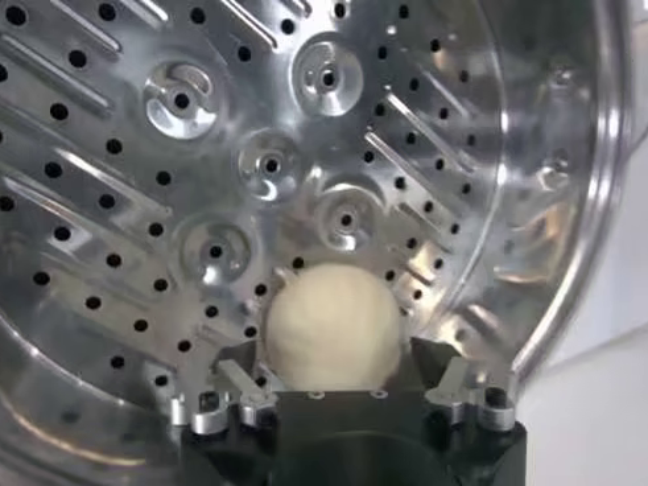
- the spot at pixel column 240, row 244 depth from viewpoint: 22.2 cm
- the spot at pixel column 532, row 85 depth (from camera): 22.8 cm
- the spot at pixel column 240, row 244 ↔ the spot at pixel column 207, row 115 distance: 6.4 cm
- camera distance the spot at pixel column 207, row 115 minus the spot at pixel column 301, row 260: -3.4 cm
